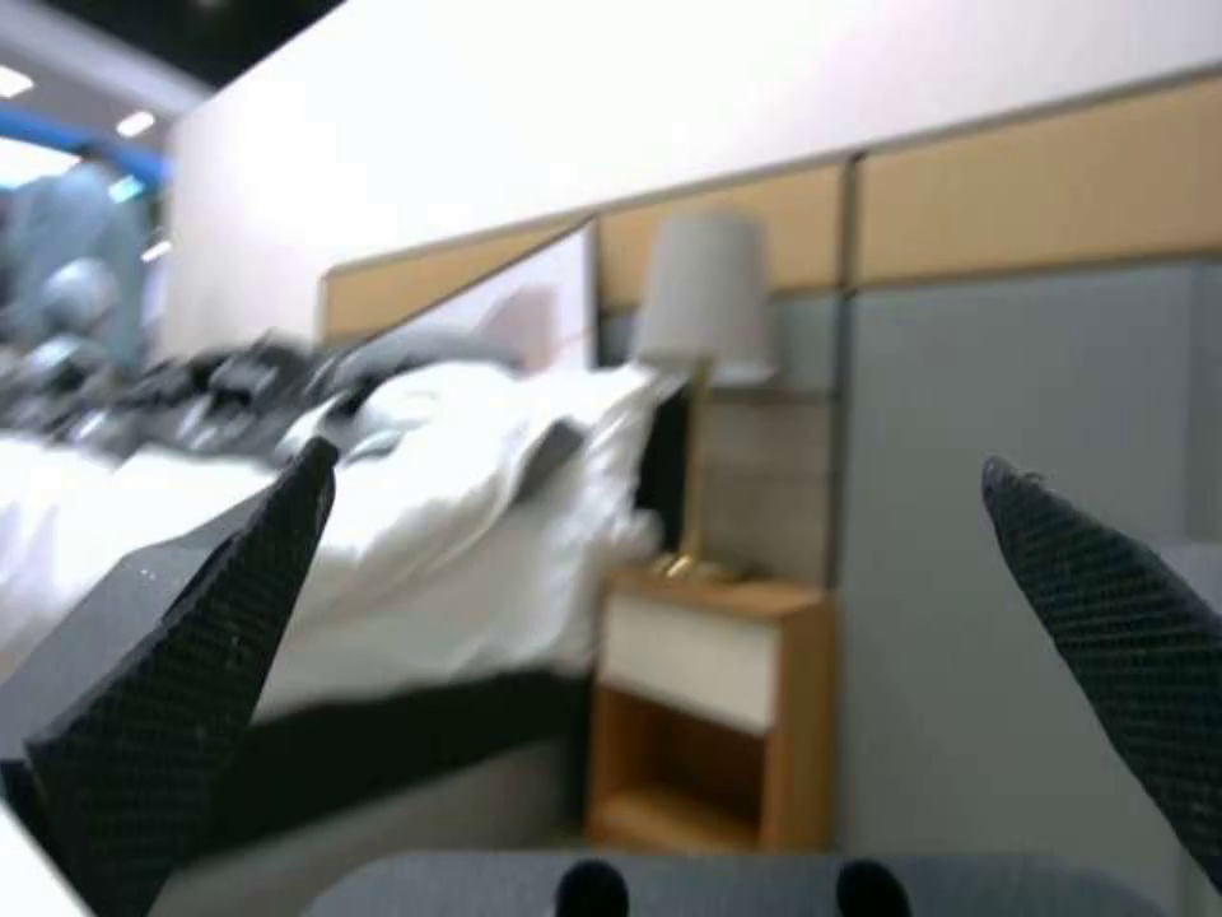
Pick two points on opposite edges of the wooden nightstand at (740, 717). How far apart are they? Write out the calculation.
Real span ≈ 48.4 cm
Endpoints: (593, 709), (833, 722)
Span in pixels = √((833 − 593)² + (722 − 709)²) = 240 px
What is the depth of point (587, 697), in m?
1.310
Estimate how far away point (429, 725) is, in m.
0.986
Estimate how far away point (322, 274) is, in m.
2.574
